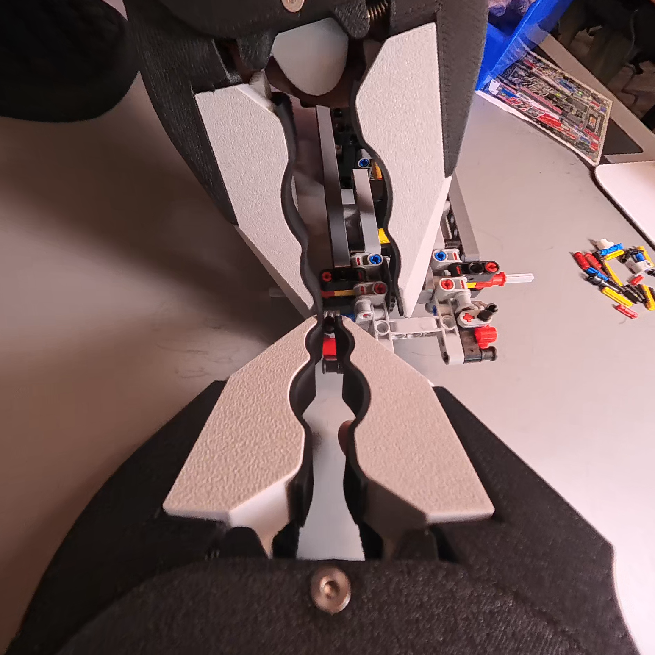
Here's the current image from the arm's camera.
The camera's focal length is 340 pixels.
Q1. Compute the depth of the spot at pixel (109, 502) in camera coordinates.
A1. 6.3 centimetres

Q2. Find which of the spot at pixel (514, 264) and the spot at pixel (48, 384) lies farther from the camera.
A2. the spot at pixel (514, 264)

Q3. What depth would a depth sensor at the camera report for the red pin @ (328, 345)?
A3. 12.8 centimetres

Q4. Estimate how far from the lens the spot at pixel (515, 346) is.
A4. 21.5 centimetres

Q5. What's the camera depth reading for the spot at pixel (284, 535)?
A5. 13.3 centimetres

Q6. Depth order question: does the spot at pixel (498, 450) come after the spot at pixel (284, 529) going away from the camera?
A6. no

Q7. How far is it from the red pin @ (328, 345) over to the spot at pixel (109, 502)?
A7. 8.1 centimetres

